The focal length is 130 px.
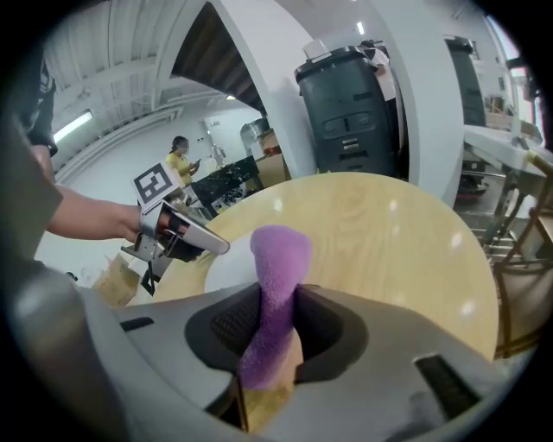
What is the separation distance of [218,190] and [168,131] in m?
3.024

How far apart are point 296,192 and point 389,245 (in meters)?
0.252

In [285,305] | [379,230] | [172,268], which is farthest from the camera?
[172,268]

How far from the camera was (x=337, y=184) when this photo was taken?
11.78 inches

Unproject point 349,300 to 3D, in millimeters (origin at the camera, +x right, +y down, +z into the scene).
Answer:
(44, 48, 65)

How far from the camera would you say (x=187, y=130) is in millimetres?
2353

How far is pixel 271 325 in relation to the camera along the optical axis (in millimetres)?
90

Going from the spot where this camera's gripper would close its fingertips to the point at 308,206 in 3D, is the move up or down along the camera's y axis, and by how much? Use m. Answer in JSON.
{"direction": "up", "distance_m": 0.081}

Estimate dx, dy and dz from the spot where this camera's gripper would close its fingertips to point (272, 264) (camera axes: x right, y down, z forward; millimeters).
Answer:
(4, -19, -8)

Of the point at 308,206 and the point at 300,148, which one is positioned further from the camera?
the point at 300,148

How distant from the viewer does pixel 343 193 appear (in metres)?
0.254

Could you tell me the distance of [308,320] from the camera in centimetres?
8.0

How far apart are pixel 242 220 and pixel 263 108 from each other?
119.62 inches

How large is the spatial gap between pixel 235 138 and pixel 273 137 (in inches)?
98.57

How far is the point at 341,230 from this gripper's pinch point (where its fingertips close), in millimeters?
129

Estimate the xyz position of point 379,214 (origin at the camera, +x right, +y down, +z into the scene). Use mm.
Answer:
(159, -9, 170)

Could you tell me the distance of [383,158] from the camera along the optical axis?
2.166 ft

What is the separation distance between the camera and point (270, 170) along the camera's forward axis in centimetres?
108.6

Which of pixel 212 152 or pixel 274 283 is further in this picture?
pixel 212 152

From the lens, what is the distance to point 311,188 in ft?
1.088

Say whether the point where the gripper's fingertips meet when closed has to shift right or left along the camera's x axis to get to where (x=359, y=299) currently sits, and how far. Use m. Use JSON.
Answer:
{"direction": "right", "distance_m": 0.058}

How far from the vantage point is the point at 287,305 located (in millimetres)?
95

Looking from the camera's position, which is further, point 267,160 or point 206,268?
point 267,160

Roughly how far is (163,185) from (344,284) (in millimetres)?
274

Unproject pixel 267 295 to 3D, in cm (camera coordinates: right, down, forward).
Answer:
(-0.7, 6.0, 9.5)

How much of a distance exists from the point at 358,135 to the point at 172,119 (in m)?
3.595

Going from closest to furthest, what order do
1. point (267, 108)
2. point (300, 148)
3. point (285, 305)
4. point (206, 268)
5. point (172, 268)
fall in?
point (285, 305) < point (206, 268) < point (172, 268) < point (267, 108) < point (300, 148)
